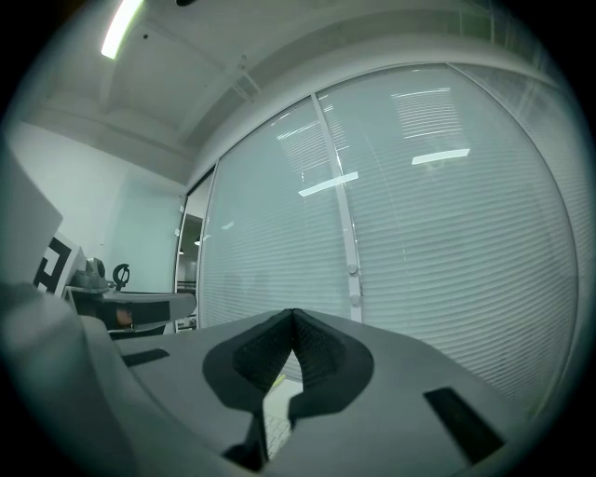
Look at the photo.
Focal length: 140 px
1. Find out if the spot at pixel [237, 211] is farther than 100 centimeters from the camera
Nope.
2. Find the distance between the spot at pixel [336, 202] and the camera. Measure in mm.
It's about 439 millimeters away.
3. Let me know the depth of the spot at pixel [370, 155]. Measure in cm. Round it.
The depth is 40 centimeters.
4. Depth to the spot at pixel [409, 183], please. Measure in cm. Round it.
The depth is 33 centimeters.
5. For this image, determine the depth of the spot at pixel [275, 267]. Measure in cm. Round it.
It's 52 centimeters away.
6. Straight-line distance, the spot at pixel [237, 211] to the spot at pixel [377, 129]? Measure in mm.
It's about 730 millimeters.
